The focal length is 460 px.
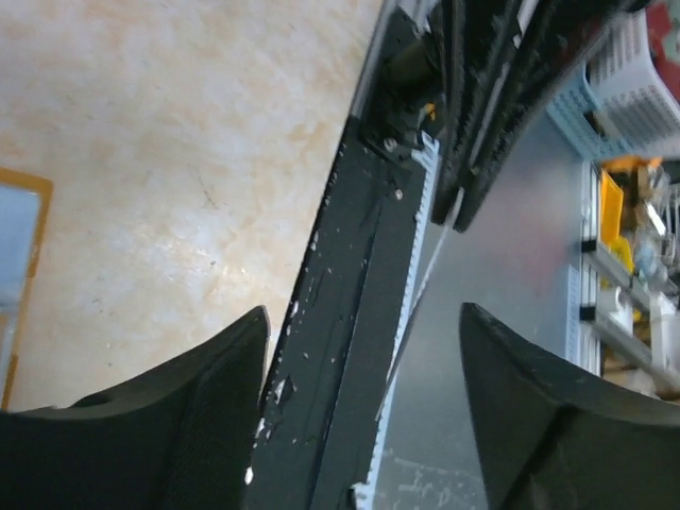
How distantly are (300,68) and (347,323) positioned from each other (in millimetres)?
240

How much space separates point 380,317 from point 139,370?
0.709ft

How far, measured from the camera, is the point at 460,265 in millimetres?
535

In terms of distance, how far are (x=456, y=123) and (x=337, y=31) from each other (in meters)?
0.408

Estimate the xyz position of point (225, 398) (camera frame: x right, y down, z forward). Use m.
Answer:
(-0.025, 0.032, 0.104)

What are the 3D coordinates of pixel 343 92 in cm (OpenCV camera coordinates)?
(0.4, -16.4, 46.4)

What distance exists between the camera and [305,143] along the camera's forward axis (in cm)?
41.9

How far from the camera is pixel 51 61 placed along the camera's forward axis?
0.966 feet

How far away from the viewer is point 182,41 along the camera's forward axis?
1.169ft

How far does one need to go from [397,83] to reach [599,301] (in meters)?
0.540

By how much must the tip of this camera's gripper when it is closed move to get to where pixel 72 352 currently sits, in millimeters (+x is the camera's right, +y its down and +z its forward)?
(-164, 37, 126)

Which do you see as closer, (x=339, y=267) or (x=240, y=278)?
(x=240, y=278)

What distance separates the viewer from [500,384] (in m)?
0.101

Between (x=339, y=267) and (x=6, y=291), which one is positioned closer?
(x=6, y=291)

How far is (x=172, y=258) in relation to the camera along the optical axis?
1.060ft

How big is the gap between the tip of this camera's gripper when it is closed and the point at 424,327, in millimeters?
340

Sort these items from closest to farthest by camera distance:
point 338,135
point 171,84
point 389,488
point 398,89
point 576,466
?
point 576,466 < point 171,84 < point 389,488 < point 338,135 < point 398,89

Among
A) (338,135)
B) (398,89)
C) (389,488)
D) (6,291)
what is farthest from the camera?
(398,89)

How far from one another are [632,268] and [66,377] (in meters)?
1.126

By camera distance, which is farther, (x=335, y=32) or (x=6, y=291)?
(x=335, y=32)

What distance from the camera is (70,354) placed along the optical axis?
0.901 ft

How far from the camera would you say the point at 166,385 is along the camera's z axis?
85 mm

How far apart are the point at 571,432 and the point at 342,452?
34.4cm

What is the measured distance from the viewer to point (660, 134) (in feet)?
2.289

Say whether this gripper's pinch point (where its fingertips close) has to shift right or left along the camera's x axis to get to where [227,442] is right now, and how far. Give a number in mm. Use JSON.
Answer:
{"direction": "left", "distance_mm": 34}

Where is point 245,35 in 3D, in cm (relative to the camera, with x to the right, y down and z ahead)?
(-8.0, -18.8, 39.6)

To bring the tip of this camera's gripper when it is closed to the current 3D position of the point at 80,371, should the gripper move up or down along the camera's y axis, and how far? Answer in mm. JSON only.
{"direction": "down", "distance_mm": 49}
